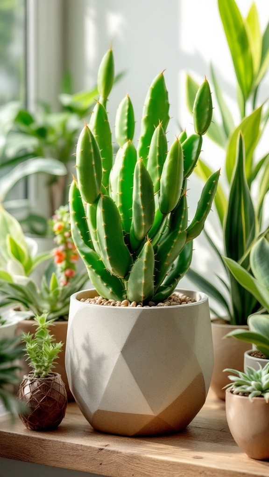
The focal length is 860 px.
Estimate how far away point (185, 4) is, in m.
1.530
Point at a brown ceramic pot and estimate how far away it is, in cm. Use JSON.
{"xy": [225, 356], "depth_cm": 118.0}
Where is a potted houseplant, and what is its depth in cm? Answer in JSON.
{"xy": [137, 271], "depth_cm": 100.4}
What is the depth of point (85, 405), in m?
1.032
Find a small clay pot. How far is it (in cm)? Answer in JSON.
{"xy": [43, 401], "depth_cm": 102.8}
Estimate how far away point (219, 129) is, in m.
1.364
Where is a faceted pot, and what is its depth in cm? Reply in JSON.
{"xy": [138, 364], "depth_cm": 99.9}
